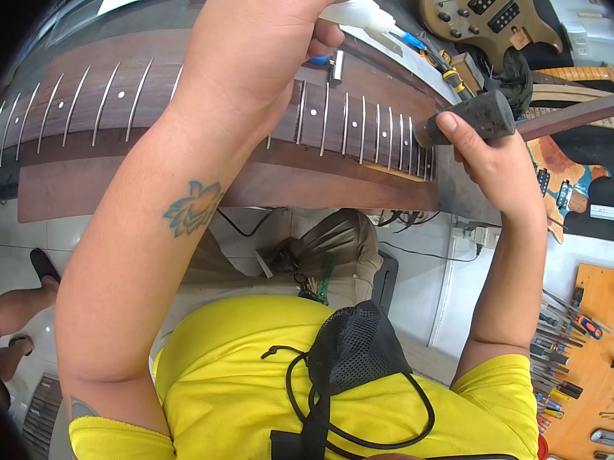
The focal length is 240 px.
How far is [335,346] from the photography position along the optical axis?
0.750 feet

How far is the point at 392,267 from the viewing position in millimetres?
977

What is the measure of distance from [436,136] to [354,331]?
225mm

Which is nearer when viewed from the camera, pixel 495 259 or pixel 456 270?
pixel 495 259

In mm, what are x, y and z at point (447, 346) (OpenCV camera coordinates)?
(541, 455, 718)

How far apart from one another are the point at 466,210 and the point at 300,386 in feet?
1.341

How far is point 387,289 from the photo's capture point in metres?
0.973

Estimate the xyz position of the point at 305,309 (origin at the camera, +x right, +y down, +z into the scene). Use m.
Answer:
(-0.004, 0.134, 0.383)

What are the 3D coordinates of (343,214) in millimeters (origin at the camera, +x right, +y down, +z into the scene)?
(100, -43, 638)

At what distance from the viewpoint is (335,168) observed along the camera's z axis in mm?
218

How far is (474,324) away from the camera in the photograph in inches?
11.12

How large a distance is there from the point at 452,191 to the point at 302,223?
0.764 meters

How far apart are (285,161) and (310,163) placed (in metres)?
0.024

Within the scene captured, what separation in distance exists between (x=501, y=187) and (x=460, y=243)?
69.9 centimetres

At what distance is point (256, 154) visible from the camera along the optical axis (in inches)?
7.26

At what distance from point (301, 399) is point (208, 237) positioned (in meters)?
0.346

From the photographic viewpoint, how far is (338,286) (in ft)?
1.648

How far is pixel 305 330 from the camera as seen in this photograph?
0.304 metres

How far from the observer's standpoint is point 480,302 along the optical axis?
265mm
